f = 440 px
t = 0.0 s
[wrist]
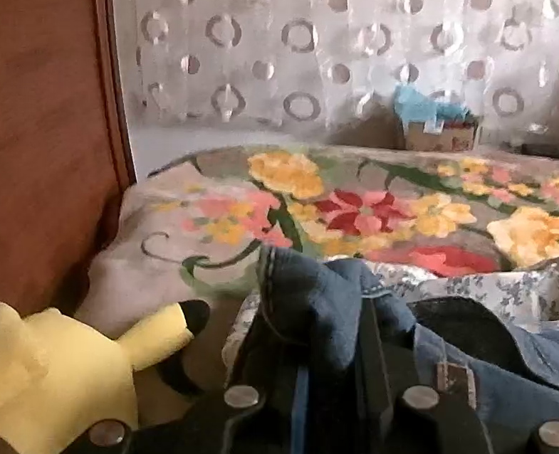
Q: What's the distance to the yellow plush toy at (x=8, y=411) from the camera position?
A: approximately 33.6 centimeters
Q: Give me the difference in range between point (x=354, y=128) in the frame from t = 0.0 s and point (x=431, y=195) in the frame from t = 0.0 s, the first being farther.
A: approximately 87.4 centimeters
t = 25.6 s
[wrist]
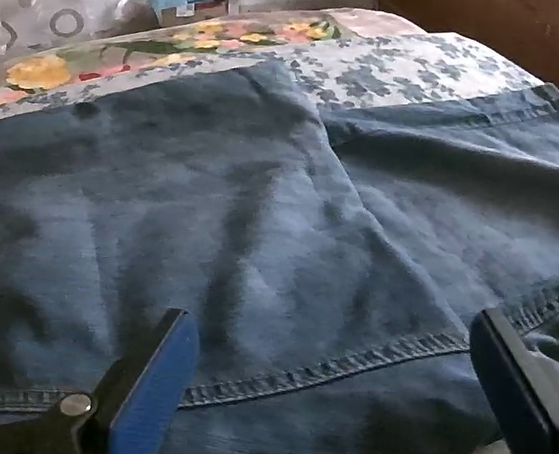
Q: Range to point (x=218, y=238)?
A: approximately 22.5 centimeters
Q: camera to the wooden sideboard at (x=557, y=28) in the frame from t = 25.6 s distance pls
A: approximately 116.5 centimeters
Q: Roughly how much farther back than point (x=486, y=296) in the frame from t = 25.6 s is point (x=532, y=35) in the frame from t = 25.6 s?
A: approximately 107.2 centimeters
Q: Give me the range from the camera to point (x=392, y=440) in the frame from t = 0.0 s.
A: approximately 7.2 centimeters
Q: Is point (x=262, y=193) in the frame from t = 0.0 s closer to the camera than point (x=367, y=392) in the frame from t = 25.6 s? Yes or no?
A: no
